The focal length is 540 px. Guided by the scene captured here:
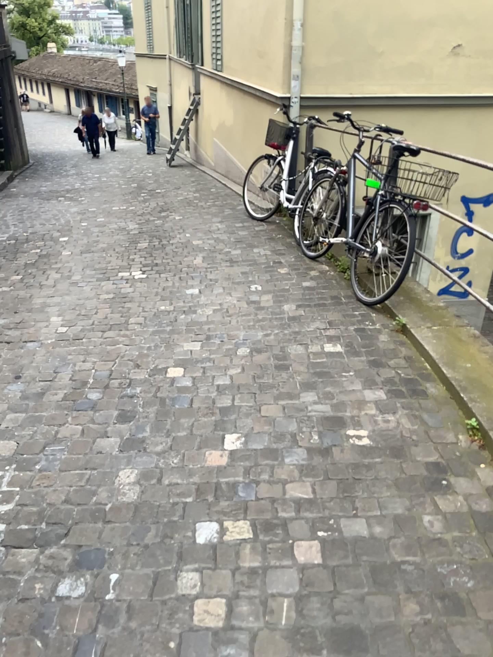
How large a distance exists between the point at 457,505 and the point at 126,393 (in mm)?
1573

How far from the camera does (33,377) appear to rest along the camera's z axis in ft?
9.43

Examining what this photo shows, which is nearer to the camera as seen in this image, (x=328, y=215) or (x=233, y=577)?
(x=233, y=577)

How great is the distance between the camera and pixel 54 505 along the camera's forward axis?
1.96m

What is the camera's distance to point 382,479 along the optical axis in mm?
2043

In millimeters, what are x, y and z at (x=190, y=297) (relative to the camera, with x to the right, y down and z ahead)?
(-395, -168, 3859)

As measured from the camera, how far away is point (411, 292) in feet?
12.0

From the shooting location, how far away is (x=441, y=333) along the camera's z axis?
3.10 m

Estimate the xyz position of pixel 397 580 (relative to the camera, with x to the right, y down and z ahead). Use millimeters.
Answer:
(458, 778, 1628)

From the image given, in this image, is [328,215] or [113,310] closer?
[113,310]

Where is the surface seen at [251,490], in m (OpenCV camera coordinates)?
(0.02, 0.63, 2.02)

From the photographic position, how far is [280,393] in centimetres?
265

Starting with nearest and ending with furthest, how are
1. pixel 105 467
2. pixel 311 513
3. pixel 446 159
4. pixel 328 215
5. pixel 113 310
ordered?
pixel 311 513
pixel 105 467
pixel 446 159
pixel 113 310
pixel 328 215

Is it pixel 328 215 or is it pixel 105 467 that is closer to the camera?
pixel 105 467

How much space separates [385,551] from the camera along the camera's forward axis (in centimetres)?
173

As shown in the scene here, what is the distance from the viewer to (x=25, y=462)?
2191mm

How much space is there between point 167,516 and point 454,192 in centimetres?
252

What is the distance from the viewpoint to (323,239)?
174 inches

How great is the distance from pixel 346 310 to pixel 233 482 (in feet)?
5.80

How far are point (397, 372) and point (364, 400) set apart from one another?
34cm

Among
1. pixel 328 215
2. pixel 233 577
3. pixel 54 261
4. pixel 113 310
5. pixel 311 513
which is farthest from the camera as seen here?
pixel 54 261

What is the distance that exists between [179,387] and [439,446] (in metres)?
1.24

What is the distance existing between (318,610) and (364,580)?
18cm
